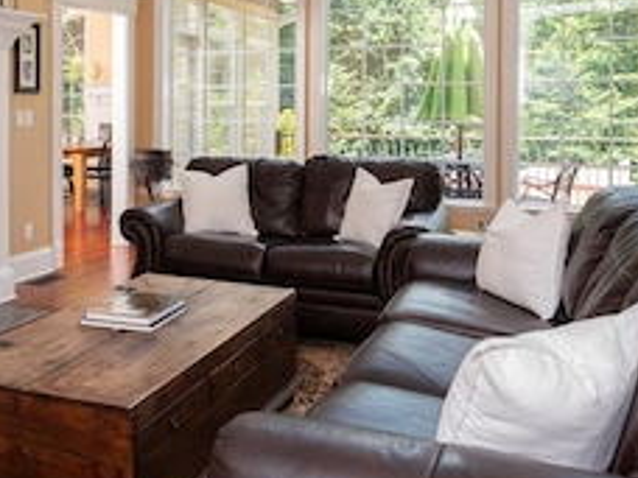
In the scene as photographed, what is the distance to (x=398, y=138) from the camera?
591 centimetres

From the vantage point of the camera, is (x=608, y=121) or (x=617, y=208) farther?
(x=608, y=121)

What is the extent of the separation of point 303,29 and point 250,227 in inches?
82.1

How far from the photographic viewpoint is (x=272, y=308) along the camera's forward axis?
2.92 m

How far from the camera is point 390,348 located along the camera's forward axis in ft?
8.36

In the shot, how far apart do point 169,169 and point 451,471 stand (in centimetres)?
539

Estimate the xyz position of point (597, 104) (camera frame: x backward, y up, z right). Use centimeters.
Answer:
(-541, 99, 190)

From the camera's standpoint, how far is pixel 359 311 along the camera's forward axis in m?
4.08

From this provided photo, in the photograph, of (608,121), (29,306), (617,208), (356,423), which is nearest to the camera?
(356,423)

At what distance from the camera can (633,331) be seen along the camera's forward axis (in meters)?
1.59

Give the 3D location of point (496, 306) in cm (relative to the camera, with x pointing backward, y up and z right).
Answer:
(-319, -23, 68)

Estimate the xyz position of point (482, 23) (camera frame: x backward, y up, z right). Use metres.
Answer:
(-5.50, 1.63, 1.18)

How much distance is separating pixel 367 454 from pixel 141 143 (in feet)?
18.0

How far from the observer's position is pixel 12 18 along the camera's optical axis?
424 centimetres

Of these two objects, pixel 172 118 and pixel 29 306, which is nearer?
pixel 29 306

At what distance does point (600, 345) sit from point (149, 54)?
5.51 m

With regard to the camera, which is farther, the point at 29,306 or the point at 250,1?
the point at 250,1

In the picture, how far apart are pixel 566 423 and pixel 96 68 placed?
9192mm

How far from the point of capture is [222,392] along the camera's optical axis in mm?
2509

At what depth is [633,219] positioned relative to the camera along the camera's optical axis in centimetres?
275

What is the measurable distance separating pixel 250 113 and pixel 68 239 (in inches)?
78.7

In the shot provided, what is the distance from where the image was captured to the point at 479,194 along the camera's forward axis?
18.8ft

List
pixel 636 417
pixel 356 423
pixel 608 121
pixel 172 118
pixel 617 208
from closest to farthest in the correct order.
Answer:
pixel 636 417
pixel 356 423
pixel 617 208
pixel 608 121
pixel 172 118
